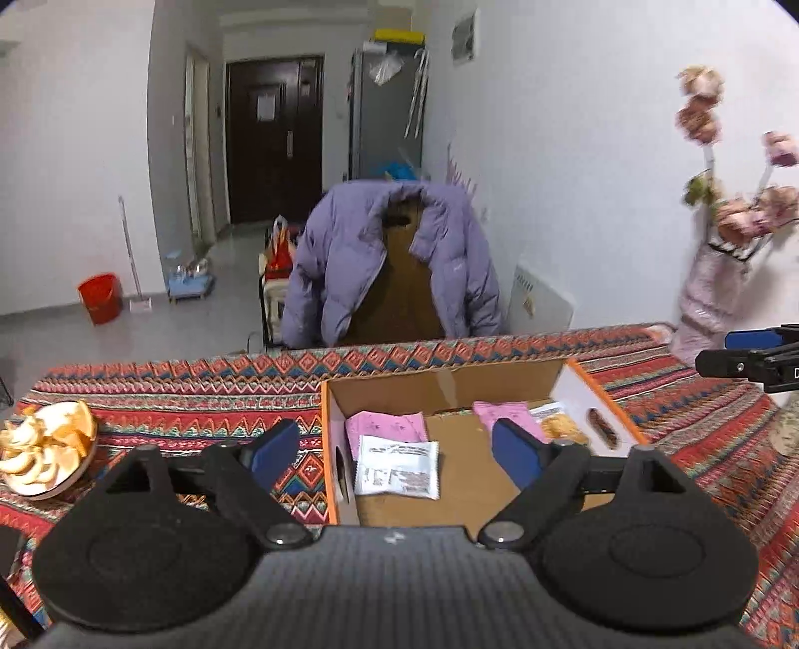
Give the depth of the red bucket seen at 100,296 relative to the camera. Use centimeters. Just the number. 203.0
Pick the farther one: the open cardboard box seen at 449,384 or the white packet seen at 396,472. open cardboard box
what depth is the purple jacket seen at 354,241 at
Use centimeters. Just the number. 110.5
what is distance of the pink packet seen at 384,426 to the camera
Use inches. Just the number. 16.5
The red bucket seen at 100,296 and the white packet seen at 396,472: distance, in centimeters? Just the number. 272.2
